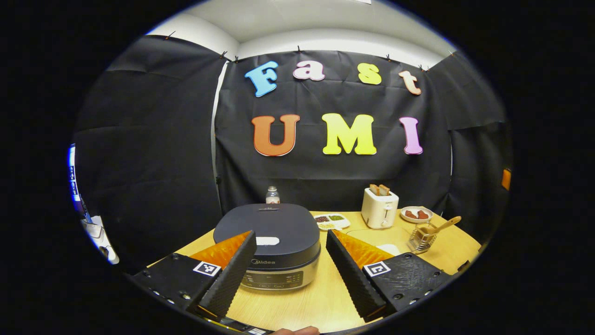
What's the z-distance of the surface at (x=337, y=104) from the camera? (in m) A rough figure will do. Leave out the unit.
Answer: 0.80
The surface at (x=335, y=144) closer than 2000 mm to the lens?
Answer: yes
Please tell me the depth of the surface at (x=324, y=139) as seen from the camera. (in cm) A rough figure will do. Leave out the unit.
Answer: 83
